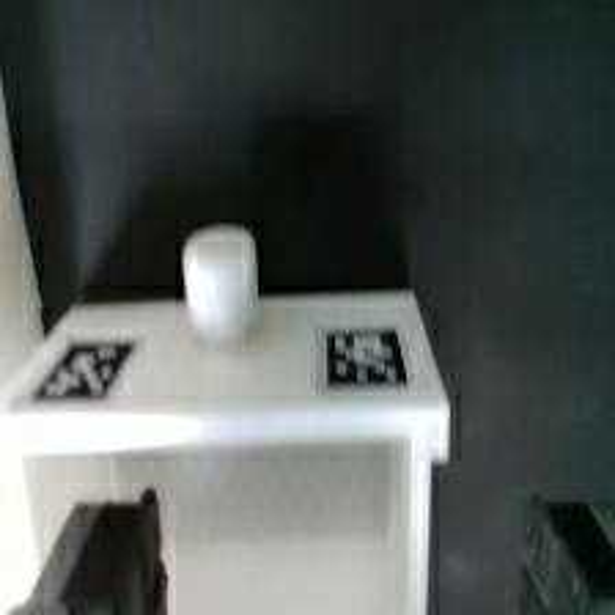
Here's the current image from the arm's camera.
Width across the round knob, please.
0.019 meters.

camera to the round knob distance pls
0.115 meters.

